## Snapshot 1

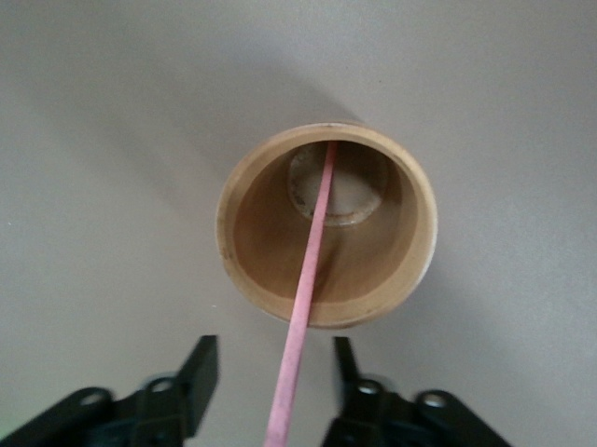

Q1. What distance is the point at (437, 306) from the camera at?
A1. 26.7 cm

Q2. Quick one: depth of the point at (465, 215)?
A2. 24.5 cm

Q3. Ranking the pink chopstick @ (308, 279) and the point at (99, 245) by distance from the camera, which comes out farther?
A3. the point at (99, 245)

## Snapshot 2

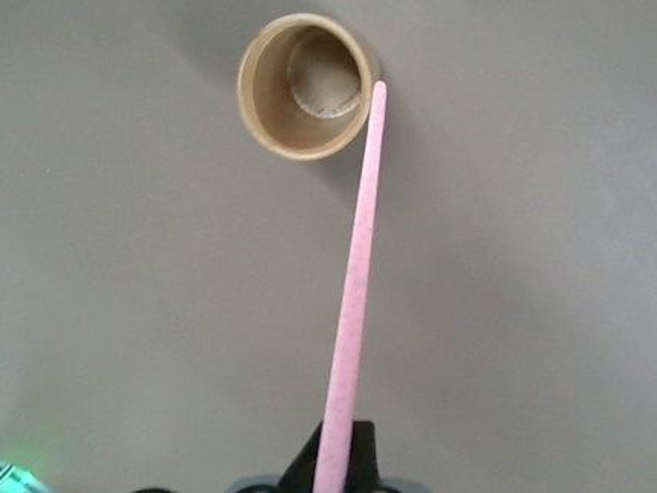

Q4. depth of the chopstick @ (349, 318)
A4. 16.8 cm

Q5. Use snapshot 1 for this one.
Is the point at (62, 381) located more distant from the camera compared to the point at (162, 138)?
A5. yes

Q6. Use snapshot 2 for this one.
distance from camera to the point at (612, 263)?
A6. 48.2 cm

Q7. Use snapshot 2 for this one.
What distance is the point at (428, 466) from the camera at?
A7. 57.5 cm

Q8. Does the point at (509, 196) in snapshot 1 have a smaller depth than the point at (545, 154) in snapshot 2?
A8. yes

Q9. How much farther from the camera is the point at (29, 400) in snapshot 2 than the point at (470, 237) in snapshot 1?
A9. 35.5 cm

